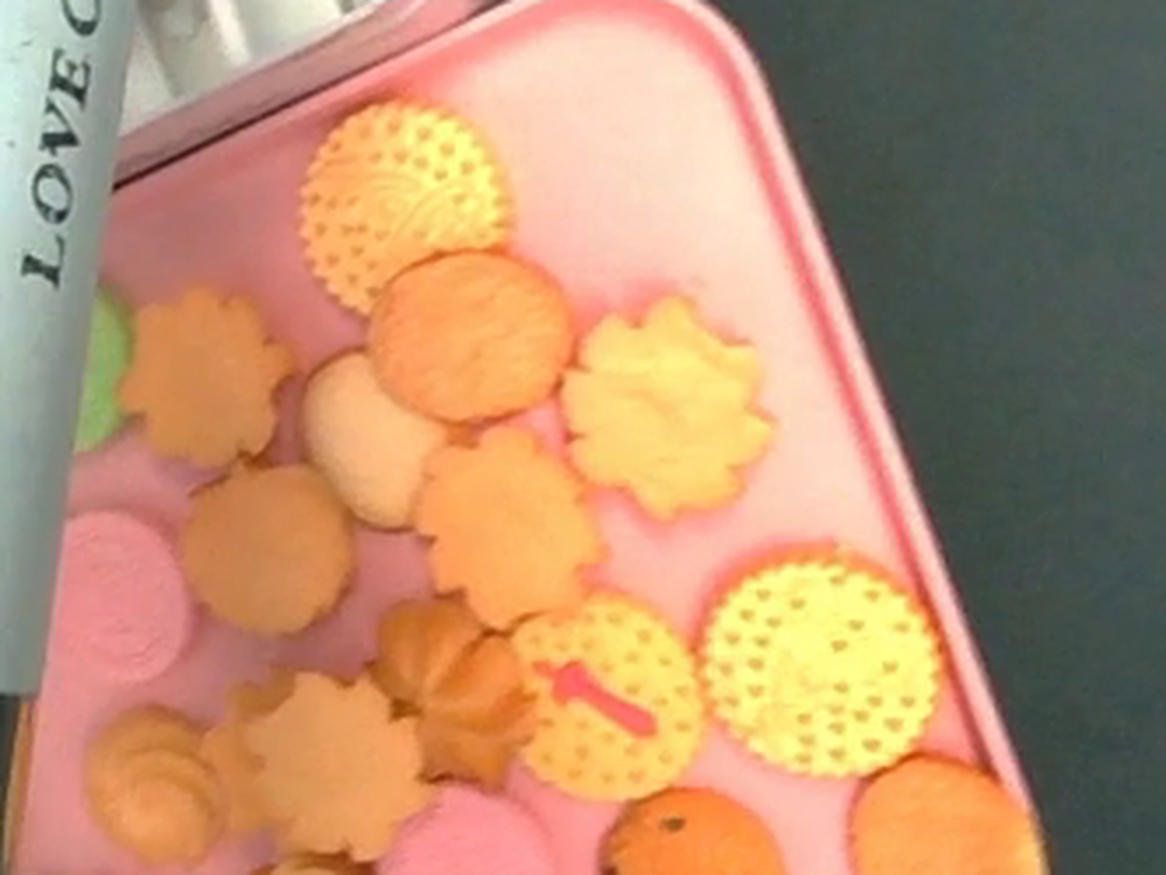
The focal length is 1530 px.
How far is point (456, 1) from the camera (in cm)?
29.6
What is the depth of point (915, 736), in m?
0.301
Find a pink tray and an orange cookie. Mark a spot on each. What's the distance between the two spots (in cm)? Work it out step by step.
Pink tray: at (604, 78), depth ≈ 31.1 cm
Orange cookie: at (821, 642), depth ≈ 30.5 cm
Gap across the image ≈ 12.2 cm
Depth gap = 31.1 - 30.5 = 0.6 cm
Straight-line distance = √(gap across the image² + depth gap²) = √(12.2² + 0.6²) = 12.2 cm
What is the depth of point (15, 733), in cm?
9.2
